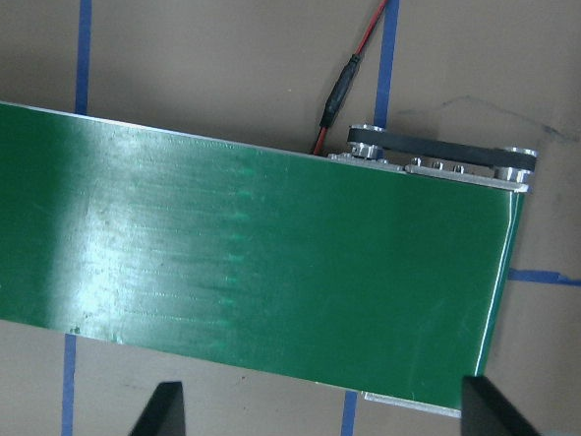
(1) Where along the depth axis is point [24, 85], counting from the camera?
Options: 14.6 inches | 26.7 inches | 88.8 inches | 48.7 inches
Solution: 14.6 inches
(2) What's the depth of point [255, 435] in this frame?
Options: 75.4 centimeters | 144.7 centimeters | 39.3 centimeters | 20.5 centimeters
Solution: 39.3 centimeters
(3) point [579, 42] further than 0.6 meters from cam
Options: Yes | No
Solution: No
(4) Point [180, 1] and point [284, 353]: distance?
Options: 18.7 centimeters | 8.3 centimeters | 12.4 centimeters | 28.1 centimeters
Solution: 28.1 centimeters
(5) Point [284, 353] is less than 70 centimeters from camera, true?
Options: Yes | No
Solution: Yes
